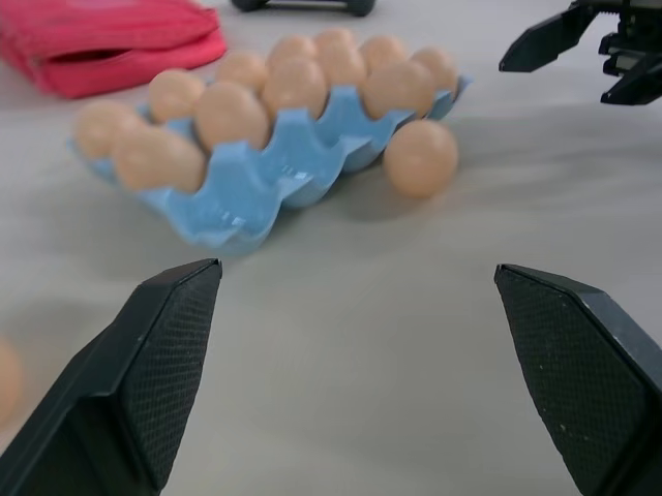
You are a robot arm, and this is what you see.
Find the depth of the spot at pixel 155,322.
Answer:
66 mm
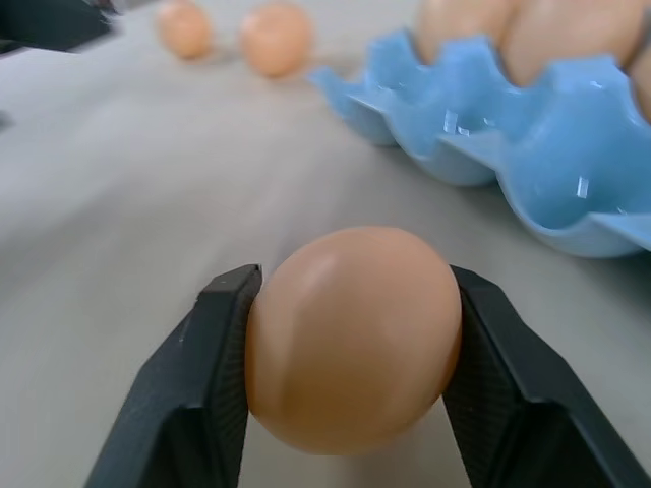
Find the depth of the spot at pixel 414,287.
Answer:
71 mm
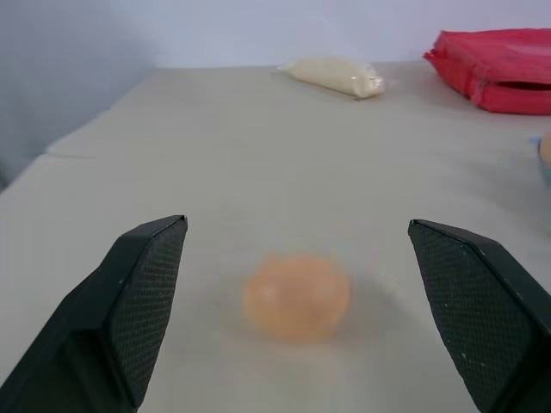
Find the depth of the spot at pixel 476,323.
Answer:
70 mm
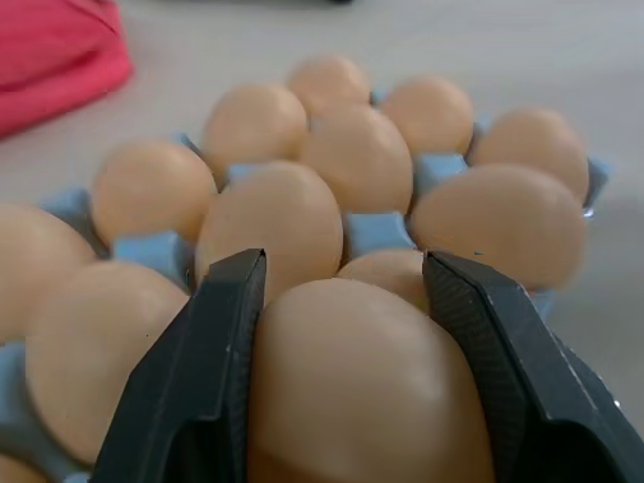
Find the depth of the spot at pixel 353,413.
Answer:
69 mm
